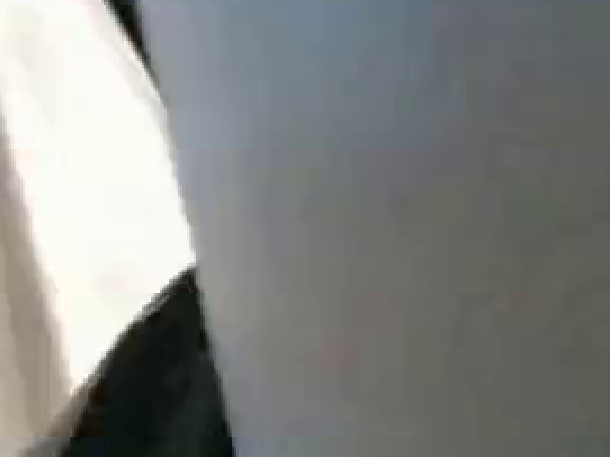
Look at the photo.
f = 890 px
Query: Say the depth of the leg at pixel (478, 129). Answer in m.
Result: The depth is 0.050 m.
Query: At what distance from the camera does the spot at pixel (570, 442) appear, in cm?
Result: Its depth is about 6.0 cm.
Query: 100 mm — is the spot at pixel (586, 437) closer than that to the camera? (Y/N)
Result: Y
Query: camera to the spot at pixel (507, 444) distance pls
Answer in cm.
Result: The camera is 6.0 cm from the spot at pixel (507, 444).
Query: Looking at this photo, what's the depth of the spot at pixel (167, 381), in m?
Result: I'd estimate 0.074 m.
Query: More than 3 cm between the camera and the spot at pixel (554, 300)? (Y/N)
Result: Y
